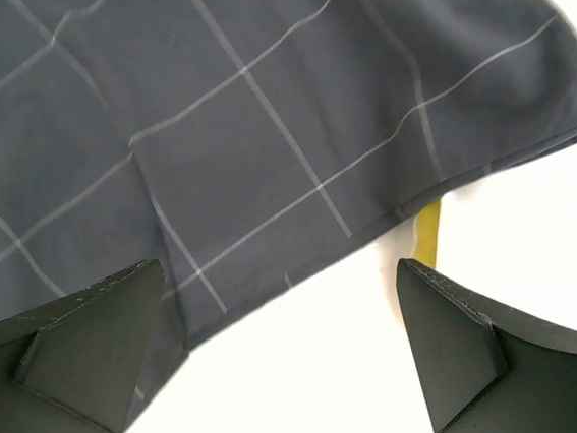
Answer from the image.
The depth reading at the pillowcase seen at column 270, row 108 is 25.8 centimeters.
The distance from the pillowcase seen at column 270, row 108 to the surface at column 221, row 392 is 19.3 centimeters.
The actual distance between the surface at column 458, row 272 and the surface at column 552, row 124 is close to 12.5 centimeters.
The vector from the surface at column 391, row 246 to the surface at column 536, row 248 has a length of 10.3 centimeters.
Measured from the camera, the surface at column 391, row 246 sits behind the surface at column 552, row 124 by 9.4 centimeters.
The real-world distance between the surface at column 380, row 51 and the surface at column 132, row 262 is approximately 20.8 centimeters.
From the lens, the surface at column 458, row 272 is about 27.1 centimeters away.
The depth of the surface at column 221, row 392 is 26.8 centimeters.
